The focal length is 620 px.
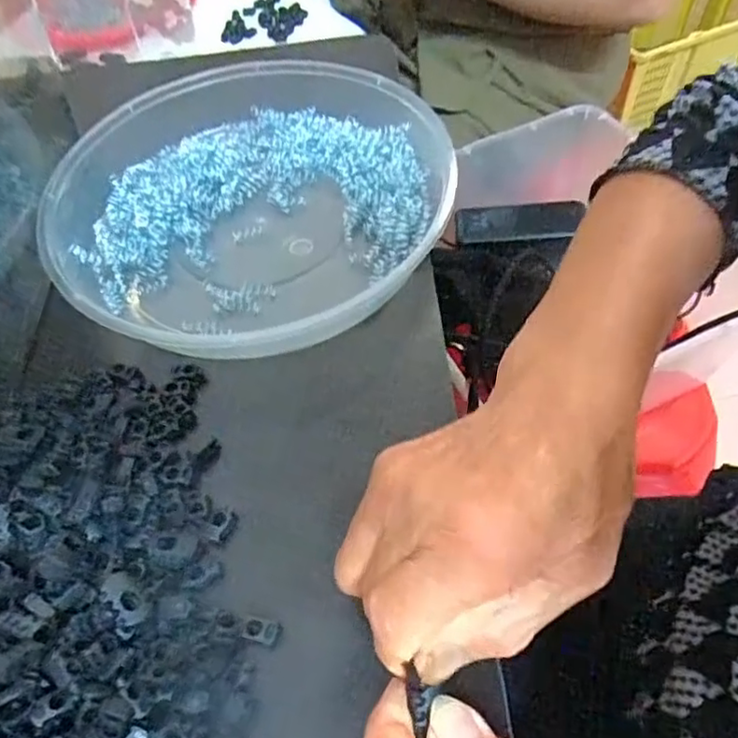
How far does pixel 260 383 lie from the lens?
0.33m

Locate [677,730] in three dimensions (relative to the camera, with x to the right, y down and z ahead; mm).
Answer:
(135, 158, 273)

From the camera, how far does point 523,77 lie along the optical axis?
0.77 metres

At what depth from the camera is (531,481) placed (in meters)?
0.19

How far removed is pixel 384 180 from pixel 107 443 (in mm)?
215

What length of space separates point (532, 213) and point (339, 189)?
32.6 cm

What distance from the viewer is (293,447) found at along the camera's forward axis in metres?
0.31

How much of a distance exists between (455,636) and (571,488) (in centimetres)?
5.6

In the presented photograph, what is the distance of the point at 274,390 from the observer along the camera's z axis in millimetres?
322

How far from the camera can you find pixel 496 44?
73.8cm

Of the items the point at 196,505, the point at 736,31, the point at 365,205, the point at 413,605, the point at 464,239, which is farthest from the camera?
the point at 736,31

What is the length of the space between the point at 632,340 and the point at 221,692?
20.2cm

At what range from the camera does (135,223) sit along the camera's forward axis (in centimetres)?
38.0

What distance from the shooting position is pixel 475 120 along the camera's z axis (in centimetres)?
76.1

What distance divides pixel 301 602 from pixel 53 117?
1.134 feet

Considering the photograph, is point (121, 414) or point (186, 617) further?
point (121, 414)

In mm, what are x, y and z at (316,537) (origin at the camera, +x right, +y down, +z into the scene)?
(-23, 75, 278)

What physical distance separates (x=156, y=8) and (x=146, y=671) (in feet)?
2.44

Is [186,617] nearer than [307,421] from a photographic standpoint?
Yes

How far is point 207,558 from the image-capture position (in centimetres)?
26.6

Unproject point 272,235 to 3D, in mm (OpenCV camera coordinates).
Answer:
(-58, -80, 376)

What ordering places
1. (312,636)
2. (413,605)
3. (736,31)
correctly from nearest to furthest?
(413,605) < (312,636) < (736,31)

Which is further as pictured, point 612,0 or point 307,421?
point 612,0
